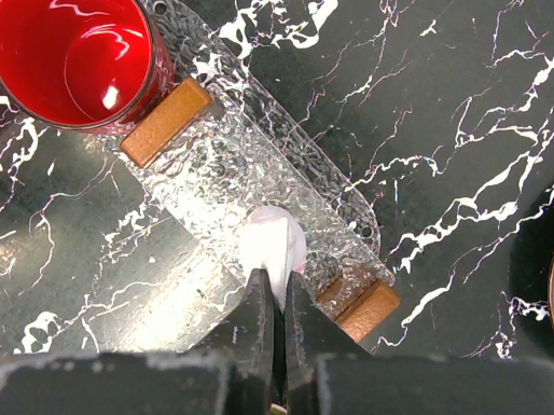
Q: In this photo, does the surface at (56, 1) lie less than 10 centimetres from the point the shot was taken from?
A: no
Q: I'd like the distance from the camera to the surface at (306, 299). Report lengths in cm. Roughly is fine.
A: about 11 centimetres
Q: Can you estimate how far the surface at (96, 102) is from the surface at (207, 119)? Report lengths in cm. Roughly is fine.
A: about 11 centimetres
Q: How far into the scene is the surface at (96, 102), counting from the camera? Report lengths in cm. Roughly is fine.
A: about 31 centimetres
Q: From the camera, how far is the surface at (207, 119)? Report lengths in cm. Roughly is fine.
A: about 25 centimetres
